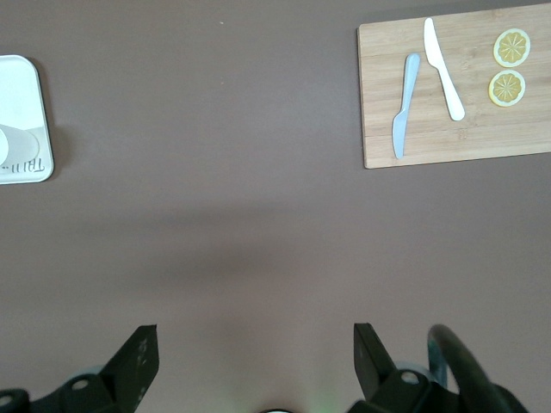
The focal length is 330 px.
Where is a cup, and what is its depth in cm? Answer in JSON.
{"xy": [18, 144], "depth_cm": 59.9}
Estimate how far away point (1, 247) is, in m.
0.644
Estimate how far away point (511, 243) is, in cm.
61.2
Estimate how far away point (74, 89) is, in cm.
59.2
